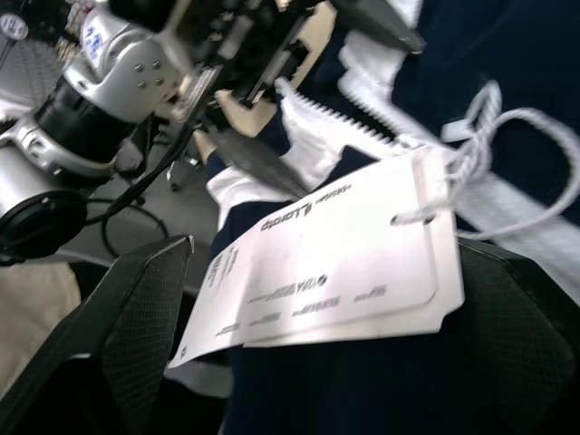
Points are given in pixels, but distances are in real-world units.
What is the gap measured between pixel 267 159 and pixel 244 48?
54 mm

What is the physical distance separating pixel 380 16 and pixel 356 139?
5.0 centimetres

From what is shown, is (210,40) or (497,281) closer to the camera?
(497,281)

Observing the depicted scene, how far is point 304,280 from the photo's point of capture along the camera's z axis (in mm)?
112

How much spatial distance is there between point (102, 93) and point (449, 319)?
0.224 m

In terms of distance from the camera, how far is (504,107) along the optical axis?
0.110 m

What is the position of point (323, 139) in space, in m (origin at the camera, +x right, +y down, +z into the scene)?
(0.018, -0.037, 0.170)

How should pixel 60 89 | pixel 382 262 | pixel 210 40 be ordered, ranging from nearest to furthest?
pixel 382 262, pixel 210 40, pixel 60 89

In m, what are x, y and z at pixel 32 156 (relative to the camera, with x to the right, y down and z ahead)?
(-0.170, -0.041, 0.238)

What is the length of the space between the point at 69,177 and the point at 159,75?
0.319 ft

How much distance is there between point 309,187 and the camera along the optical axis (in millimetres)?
166

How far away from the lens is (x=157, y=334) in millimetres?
75

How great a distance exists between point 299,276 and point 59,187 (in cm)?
21.0

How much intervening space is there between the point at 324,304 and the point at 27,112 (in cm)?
25.9

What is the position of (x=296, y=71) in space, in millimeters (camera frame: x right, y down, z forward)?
(6, -81, 197)

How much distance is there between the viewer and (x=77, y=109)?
22.5 centimetres

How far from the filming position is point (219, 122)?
0.586 feet

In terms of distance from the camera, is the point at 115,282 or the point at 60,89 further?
the point at 60,89

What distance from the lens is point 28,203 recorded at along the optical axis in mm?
230

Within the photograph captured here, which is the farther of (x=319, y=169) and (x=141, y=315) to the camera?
(x=319, y=169)

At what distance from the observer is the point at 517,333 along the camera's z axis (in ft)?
0.213

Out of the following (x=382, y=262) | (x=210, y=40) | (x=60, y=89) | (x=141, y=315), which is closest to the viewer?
(x=141, y=315)

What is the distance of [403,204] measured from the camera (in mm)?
99
